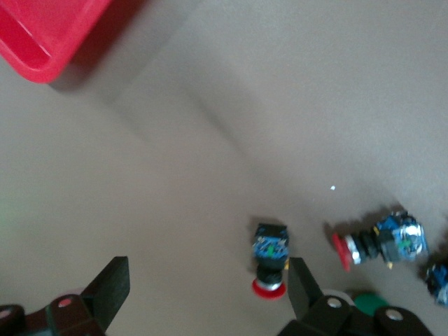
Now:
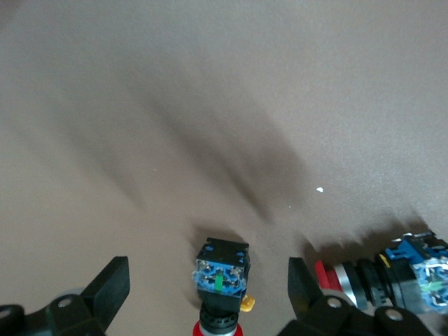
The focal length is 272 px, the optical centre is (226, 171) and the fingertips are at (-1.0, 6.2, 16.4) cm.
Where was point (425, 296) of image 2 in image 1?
[401, 250]
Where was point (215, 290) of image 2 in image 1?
[268, 255]
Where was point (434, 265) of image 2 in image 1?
[405, 231]
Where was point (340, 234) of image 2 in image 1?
[347, 215]
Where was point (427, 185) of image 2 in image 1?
[401, 181]
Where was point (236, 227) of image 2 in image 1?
[278, 214]
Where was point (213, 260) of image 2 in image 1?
[267, 236]
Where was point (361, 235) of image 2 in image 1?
[361, 215]
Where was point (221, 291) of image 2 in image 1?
[272, 256]
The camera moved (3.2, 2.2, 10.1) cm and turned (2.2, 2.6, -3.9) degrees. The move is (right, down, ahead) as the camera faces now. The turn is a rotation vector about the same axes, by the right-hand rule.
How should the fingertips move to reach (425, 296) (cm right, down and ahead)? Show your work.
Match in image 1: (401, 250)
Lens distortion: small
With the camera's turn undone = (401, 250) rotated by (-2.2, -2.6, 3.9) degrees = (380, 270)
Shift in x = 380 - 425 = -45 px
Pixels from centre = 380 - 226 = 154 px
Depth = (focal length * move right - pixels from centre * move ahead) / shift = (272 * 3.2 - 154 * 10.1) / (-45) = (870.4 - 1555.4) / (-45) = -685 / (-45) = 15.2 cm
Right of the camera = (x - centre x) * depth / focal length = (425 - 226) * 15.2 / 272 = 11.1 cm
Down from the camera = (y - centre y) * depth / focal length = (296 - 171) * 15.2 / 272 = 7.0 cm
From the fingertips = (right, down, depth) - fingertips = (11.1, 7.0, 15.2) - (-1.0, 6.2, 16.4) = (12.1, 0.8, -1.2) cm
Between the fingers? no
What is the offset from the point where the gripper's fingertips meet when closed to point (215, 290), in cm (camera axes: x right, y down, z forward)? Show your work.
Match in image 1: (268, 255)
Lens distortion: small
With the camera's turn undone = (268, 255) rotated by (-2.2, -2.6, 3.9) degrees = (250, 268)
Shift in x = 250 - 215 = 35 px
Pixels from centre = 250 - 226 = 24 px
Depth = (focal length * move right - pixels from centre * move ahead) / shift = (272 * 3.2 - 24 * 10.1) / 35 = (870.4 - 242.4) / 35 = 628 / 35 = 17.9 cm
Right of the camera = (x - centre x) * depth / focal length = (215 - 226) * 17.9 / 272 = -0.7 cm
Down from the camera = (y - centre y) * depth / focal length = (290 - 171) * 17.9 / 272 = 7.8 cm
From the fingertips = (right, down, depth) - fingertips = (-0.7, 7.8, 17.9) - (-1.0, 6.2, 16.4) = (0.3, 1.6, 1.5) cm
Between the fingers? maybe
